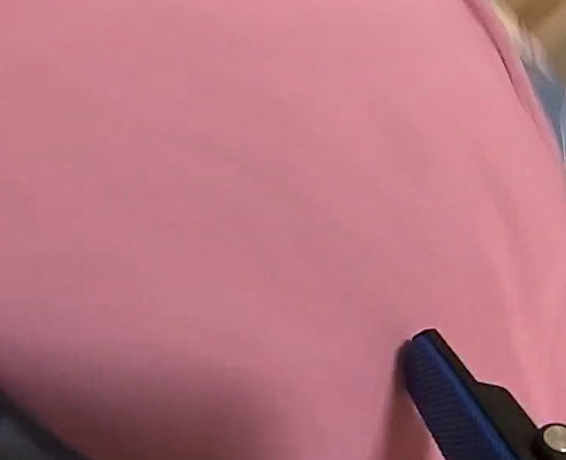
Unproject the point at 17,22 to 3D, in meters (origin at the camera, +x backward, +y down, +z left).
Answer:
(-0.082, -0.042, 0.052)

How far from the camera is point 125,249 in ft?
0.282

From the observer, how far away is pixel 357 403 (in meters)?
0.108

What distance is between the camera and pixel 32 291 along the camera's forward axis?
2.99 inches

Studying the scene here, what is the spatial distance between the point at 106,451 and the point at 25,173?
54mm

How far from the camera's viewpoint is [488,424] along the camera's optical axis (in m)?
0.080

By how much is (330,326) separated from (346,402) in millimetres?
18

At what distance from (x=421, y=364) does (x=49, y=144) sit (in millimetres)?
94

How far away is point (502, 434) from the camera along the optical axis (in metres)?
0.076

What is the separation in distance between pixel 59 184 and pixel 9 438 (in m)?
0.062

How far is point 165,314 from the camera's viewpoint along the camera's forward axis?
8.8cm

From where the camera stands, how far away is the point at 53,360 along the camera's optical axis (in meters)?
0.077

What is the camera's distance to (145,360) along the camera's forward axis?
85 millimetres

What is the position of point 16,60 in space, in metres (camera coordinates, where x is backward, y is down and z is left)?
(-0.080, -0.033, 0.051)

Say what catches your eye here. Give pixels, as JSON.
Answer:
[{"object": "smooth pink fabric garment", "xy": [94, 94]}]
